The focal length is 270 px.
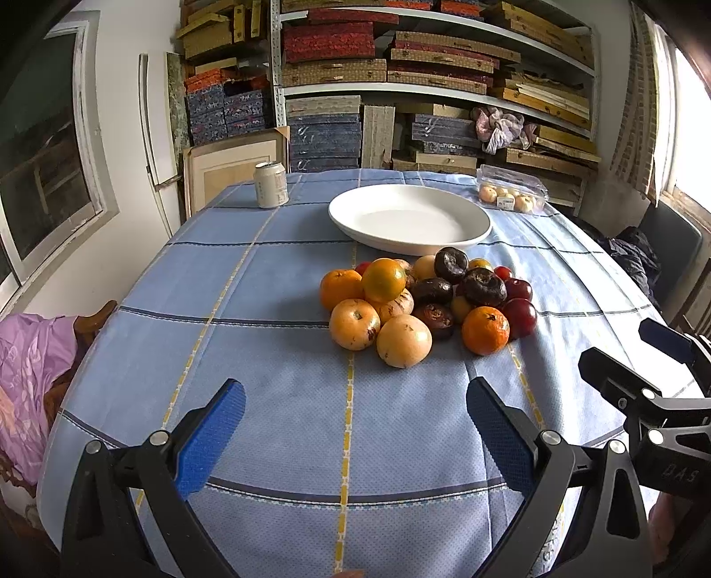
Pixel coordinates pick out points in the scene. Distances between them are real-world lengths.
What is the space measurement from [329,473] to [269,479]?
1.71 inches

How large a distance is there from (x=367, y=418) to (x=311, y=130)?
1.468 metres

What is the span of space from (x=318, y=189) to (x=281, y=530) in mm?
617

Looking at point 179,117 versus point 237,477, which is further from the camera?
point 179,117

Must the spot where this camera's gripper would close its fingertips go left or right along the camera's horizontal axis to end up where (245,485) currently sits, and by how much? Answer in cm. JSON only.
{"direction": "left", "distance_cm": 7.8}

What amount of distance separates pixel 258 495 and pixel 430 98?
1678 millimetres

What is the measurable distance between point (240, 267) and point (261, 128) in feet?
4.412

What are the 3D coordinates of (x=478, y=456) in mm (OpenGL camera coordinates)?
(89, -112, -162)

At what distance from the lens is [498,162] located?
1.218 metres

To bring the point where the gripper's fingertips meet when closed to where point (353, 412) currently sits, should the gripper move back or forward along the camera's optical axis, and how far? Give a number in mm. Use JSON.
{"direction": "forward", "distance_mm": 67}

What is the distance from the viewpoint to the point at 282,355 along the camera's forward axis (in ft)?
0.788

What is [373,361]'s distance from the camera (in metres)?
0.235

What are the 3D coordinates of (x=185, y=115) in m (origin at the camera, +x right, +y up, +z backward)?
(-1.039, 1.134, -1.118)

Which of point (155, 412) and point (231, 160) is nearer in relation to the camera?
point (155, 412)

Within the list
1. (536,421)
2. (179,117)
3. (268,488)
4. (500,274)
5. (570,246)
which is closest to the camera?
(268,488)

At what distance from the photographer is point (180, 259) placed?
0.358 m

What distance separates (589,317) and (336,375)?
0.330 metres

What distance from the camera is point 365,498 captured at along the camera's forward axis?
0.146m

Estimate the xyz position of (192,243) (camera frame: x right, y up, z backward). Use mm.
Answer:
(-278, 100, -393)

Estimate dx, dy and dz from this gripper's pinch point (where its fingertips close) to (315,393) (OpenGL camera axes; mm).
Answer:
(-33, -38, -80)

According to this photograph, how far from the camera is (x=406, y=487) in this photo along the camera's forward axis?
5.93 inches

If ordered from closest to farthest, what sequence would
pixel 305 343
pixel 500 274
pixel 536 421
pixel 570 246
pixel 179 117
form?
1. pixel 536 421
2. pixel 305 343
3. pixel 500 274
4. pixel 570 246
5. pixel 179 117

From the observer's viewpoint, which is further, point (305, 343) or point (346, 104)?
point (346, 104)

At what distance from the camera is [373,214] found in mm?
457

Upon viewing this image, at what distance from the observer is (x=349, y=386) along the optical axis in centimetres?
21.6

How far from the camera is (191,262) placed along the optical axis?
1.155 feet

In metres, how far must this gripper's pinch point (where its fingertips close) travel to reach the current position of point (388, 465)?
0.087
